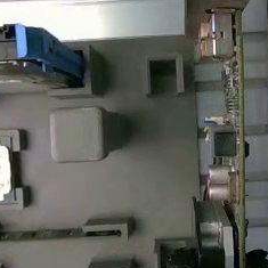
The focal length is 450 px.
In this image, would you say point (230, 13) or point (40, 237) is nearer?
point (230, 13)

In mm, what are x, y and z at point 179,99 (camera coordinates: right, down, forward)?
(39, -29, 375)

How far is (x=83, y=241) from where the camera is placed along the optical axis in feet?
1.263

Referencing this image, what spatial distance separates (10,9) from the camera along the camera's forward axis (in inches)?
15.59

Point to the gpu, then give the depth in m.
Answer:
(230, 139), 0.148 m

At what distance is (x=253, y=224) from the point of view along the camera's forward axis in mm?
375

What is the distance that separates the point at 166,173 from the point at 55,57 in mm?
153

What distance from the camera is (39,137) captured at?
0.387 m

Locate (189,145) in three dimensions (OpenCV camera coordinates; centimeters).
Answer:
(4.7, 1.0, 37.5)

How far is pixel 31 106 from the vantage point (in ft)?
1.268

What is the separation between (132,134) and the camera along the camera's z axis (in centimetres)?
37.9

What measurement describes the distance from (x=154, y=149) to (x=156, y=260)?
0.090 meters

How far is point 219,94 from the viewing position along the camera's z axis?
37.7 cm

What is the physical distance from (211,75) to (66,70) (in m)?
0.132

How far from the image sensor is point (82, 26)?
387 millimetres

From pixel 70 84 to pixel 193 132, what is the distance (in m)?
0.108
